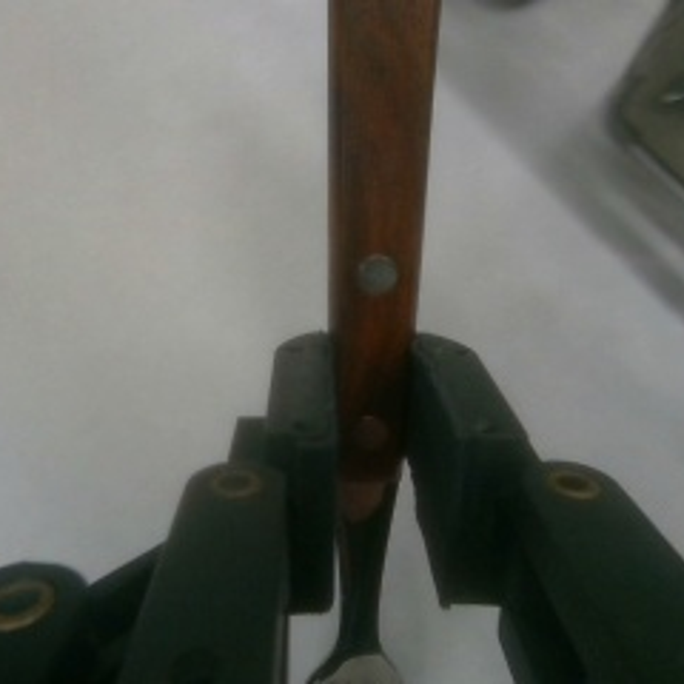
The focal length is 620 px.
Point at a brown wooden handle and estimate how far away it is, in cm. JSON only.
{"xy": [380, 29], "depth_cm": 7.4}
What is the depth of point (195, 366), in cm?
16.2
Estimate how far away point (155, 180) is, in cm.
17.0
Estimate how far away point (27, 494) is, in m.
0.162
